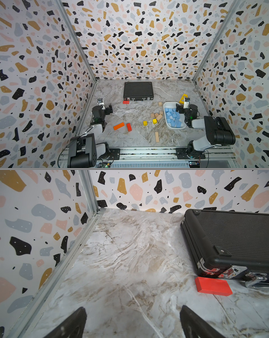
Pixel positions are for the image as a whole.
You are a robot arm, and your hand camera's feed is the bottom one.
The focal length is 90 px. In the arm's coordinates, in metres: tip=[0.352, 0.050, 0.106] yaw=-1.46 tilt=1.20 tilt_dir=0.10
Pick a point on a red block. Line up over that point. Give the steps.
Red block: pixel (213, 286)
Spot straight below the gripper: (131, 326)
Error right in the image ≈ 0.172 m
Error up in the image ≈ 0.063 m
Image right, in the arm's axes = (cos(yaw), sin(yaw)) = (cos(-1.46), sin(-1.46)) = (0.111, -0.994)
Image up, in the arm's axes = (-sin(yaw), cos(yaw)) = (0.994, 0.111)
Move = error right × image right + error up × image up = 0.172 × (0.111, -0.994) + 0.063 × (0.994, 0.111) = (0.082, -0.164) m
Target = tip + move = (0.352, 0.050) + (0.082, -0.164) = (0.434, -0.114) m
Length of the move = √(0.082² + (-0.164)²) = 0.183 m
Already lined up (within 0.02 m)? 0.183 ≥ 0.02, so no
